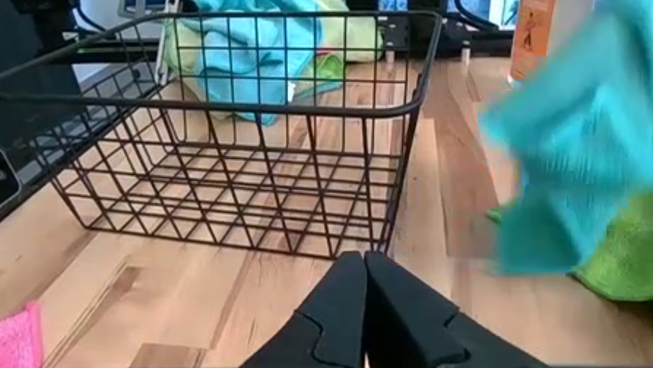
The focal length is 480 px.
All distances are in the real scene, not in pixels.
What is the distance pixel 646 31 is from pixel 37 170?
493 millimetres

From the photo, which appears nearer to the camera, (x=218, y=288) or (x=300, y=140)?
(x=218, y=288)

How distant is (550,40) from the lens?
1.626ft

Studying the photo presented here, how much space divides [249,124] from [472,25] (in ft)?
1.368

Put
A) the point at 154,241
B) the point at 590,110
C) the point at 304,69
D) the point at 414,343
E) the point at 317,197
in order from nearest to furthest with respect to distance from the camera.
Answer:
1. the point at 414,343
2. the point at 590,110
3. the point at 154,241
4. the point at 317,197
5. the point at 304,69

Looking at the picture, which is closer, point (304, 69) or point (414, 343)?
point (414, 343)

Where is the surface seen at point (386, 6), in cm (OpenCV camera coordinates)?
(14.0, -41.6, 111.3)

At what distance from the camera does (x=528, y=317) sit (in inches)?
10.66

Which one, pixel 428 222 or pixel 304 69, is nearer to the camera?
pixel 428 222

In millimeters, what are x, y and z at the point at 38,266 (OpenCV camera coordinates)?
(-208, 60, 337)

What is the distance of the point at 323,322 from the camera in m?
0.070

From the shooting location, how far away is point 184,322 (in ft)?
0.934

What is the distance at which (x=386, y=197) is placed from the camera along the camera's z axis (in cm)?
39.0

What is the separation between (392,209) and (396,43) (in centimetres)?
43.2

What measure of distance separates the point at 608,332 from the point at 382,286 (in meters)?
0.235

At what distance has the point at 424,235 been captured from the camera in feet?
1.122

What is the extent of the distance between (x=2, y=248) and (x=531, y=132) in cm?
38.3

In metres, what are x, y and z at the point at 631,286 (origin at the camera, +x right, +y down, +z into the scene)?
(0.179, 0.061, 0.277)

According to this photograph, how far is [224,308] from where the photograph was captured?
0.292 metres

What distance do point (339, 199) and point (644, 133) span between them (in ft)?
0.703

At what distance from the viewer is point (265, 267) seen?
12.72 inches

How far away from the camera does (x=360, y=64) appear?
68.0cm

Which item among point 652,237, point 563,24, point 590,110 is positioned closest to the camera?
point 590,110
